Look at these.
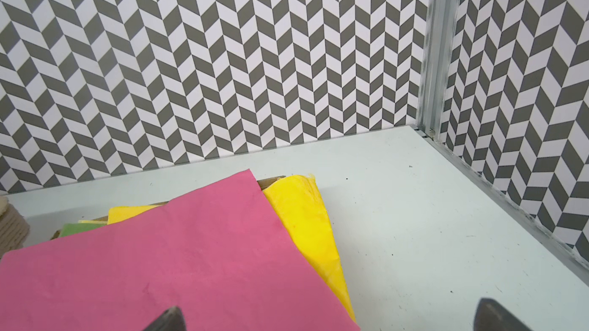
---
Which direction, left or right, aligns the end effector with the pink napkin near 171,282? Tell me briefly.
Left.
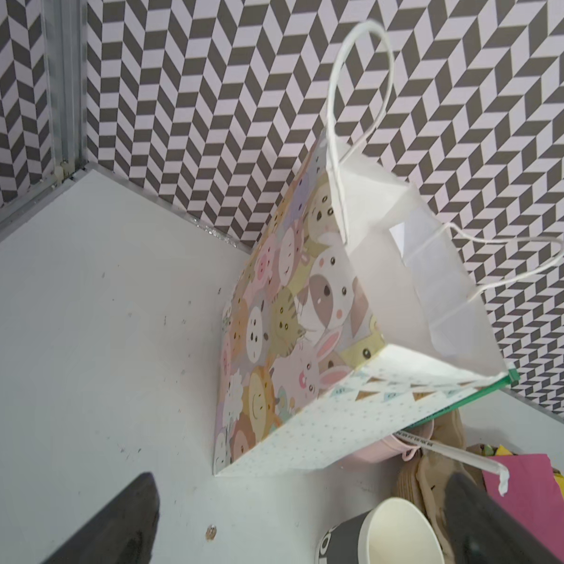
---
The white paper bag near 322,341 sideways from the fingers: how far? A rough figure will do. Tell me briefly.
Something like 2 cm to the right.
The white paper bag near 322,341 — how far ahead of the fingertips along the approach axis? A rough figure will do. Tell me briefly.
The white paper bag near 322,341 is 10 cm ahead.
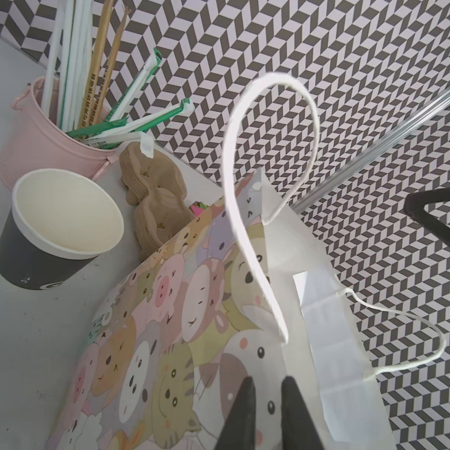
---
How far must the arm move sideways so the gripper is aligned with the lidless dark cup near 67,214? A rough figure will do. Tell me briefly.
Something like 21 cm to the left.
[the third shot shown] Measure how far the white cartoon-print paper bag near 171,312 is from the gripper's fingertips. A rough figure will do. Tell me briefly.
I'd put it at 11 cm.
